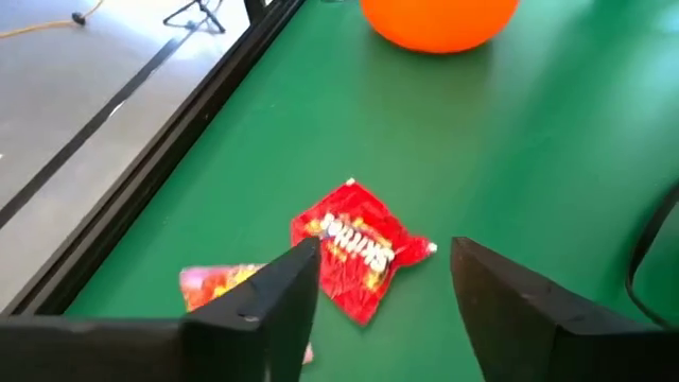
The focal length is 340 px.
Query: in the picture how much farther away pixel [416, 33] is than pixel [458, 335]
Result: about 0.107 m
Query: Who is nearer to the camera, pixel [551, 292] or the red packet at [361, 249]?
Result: pixel [551, 292]
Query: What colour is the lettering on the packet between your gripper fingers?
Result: White.
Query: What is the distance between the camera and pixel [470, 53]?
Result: about 0.324 m
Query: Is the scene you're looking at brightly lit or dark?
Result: Brightly lit.
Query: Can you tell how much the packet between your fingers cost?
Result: No, I can't tell its price.
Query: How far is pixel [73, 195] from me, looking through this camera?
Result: about 1.296 m
